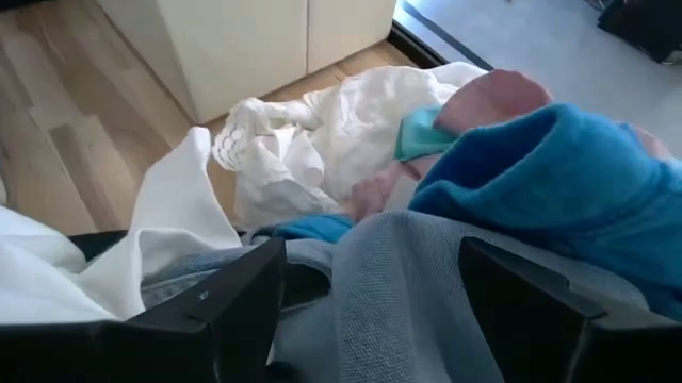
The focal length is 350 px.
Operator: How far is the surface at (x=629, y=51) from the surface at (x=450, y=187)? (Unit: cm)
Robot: 284.9
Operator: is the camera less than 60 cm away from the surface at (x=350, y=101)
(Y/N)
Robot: Y.
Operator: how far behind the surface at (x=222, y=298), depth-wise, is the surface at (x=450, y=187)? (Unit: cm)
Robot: 5.8
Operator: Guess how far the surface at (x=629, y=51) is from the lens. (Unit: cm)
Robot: 218.3
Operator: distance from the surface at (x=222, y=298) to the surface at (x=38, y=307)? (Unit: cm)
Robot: 8.2
